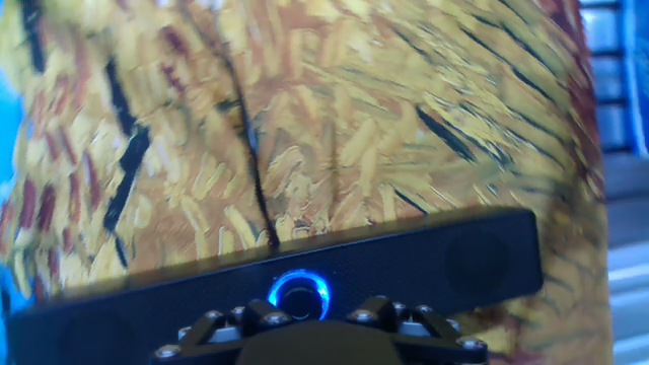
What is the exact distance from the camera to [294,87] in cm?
32.3

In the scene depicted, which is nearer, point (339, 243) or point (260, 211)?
point (339, 243)

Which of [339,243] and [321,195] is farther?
[321,195]

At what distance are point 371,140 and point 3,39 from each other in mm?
250

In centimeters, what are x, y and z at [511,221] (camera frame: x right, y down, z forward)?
(11.5, 2.7, 28.8)

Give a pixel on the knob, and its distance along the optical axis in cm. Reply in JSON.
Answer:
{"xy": [300, 295], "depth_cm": 26.6}

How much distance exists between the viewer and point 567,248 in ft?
1.166

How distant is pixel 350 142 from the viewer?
0.330 meters

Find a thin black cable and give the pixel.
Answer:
(258,185)

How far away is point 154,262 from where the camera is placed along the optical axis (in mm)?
309

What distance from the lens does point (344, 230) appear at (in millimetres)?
321

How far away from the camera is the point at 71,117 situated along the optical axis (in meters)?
0.301

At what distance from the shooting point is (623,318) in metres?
0.365

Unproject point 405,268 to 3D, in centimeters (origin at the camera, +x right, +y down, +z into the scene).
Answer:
(4.7, 5.5, 28.0)

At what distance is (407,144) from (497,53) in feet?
0.323

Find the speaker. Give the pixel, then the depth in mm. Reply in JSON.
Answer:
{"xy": [447, 259], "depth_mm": 284}

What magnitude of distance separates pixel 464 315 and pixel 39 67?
13.35 inches

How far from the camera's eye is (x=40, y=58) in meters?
0.296

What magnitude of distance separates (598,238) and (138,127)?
35.2 cm

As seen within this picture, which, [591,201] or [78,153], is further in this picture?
[591,201]
